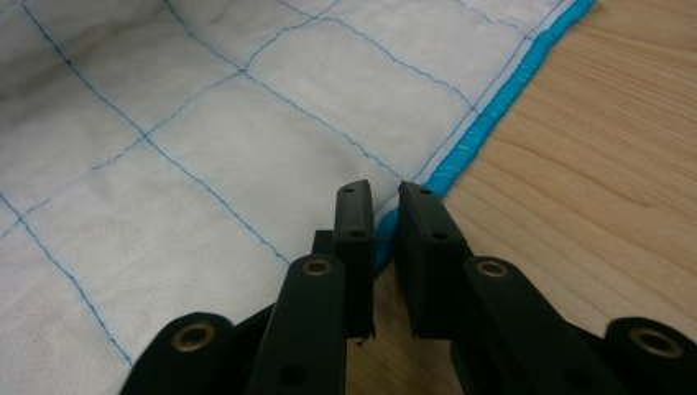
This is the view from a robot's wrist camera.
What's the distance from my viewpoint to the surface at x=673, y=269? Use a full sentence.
In camera coordinates, the surface at x=673, y=269 has a depth of 10.8 cm.
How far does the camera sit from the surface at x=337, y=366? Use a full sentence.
Looking through the camera, the surface at x=337, y=366 is about 4.7 cm away.
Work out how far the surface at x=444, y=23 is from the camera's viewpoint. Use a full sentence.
The surface at x=444, y=23 sits 16.3 cm from the camera.
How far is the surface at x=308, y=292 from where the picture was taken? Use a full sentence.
The surface at x=308, y=292 appears at a camera distance of 6.2 cm.
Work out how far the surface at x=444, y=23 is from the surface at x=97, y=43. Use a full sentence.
From the surface at x=444, y=23 to the surface at x=97, y=43 it is 15.7 cm.
